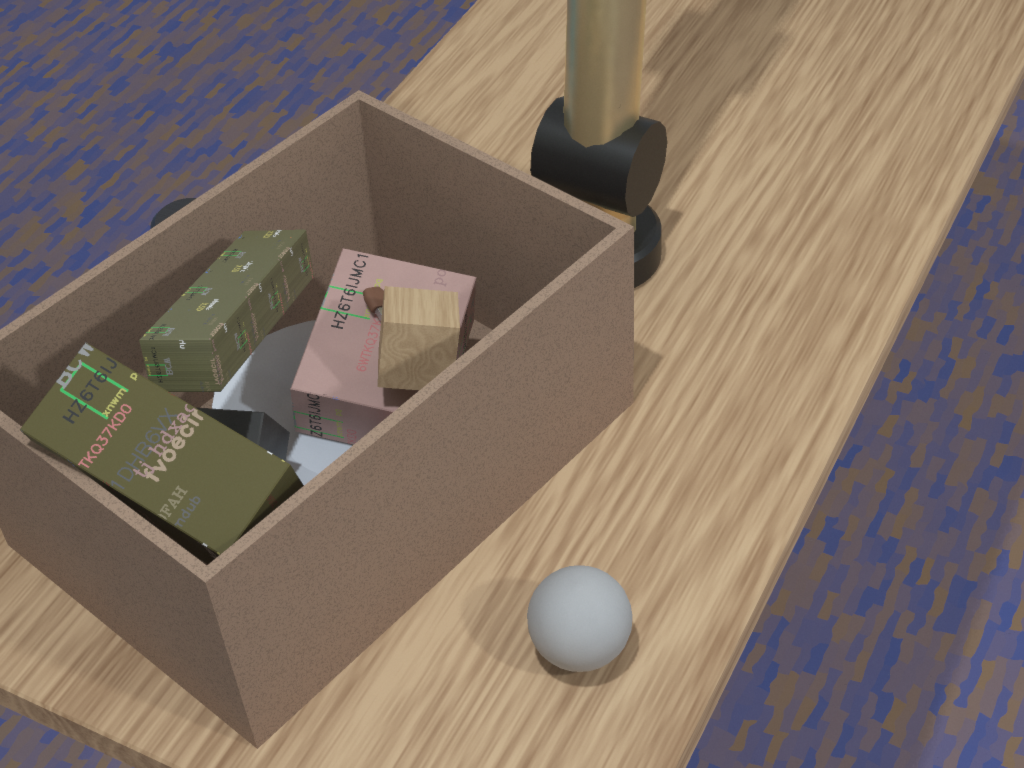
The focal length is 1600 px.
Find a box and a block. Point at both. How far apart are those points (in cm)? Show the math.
Box: at (227, 311), depth ~ 98.8 cm
Block: at (416, 336), depth ~ 104.9 cm
Gap across the image ~ 11.4 cm
Depth gap = 104.9 - 98.8 = 6.1 cm
Total distance = sqrt(gap across the image**2 + depth gap**2) = sqrt(11.4**2 + 6.1**2) = 12.9 cm
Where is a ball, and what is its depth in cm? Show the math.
Pixel: (579, 618)
Opposite edges: (579, 565), (579, 671)
Apparent size = 671 - 565 = 106 px
Physical size ~ 6.5 cm
Distance from the camera = focal length * physical size / apparent size = 1600 * 6.5 / 106 = 98.1 cm
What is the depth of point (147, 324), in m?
1.121
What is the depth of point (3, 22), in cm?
336.6
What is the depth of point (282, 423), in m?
1.148
